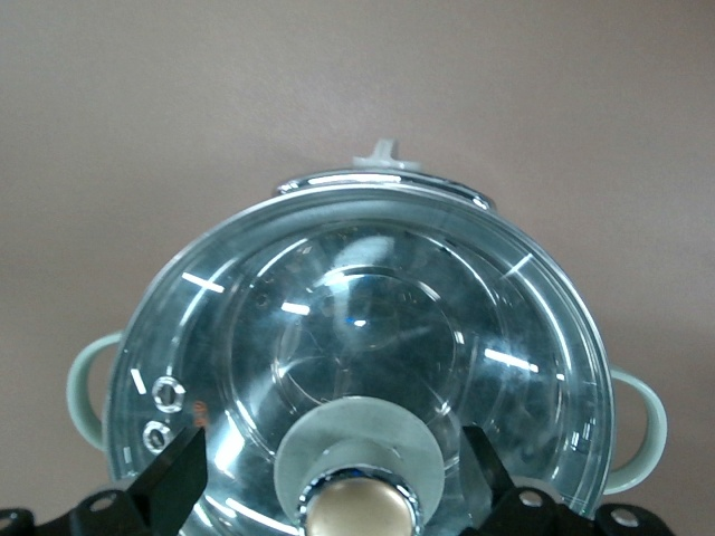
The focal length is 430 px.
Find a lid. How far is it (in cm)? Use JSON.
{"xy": [371, 284], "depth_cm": 21.6}
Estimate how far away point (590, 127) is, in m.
0.312
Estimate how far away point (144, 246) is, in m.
0.331
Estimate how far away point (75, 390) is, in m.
0.224
